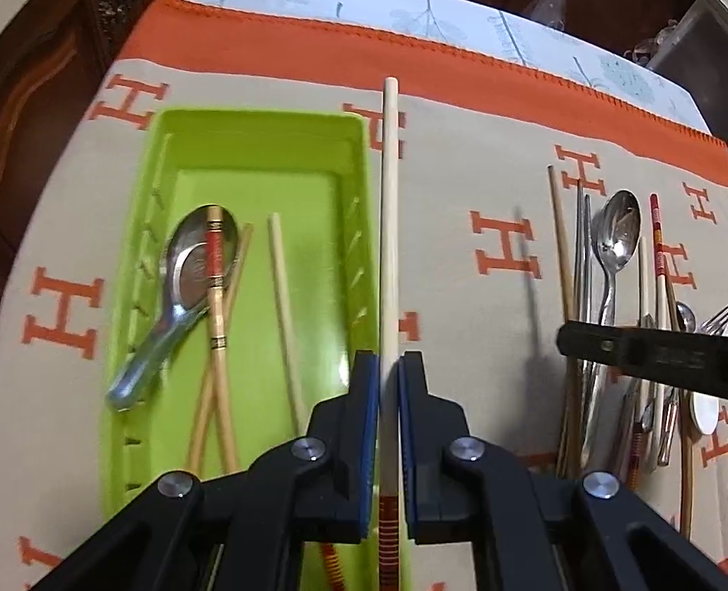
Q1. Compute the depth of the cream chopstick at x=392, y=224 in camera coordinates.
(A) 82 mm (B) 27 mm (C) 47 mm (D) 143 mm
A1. (D) 143 mm

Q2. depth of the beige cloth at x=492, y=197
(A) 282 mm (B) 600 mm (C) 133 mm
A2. (A) 282 mm

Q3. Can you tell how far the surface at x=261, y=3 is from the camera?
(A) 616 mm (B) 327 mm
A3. (B) 327 mm

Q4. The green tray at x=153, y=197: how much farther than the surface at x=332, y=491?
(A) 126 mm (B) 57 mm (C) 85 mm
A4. (A) 126 mm

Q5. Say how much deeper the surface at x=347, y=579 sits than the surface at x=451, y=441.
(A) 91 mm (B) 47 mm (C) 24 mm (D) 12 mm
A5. (A) 91 mm

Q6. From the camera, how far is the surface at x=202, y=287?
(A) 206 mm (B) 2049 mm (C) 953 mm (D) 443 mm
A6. (A) 206 mm

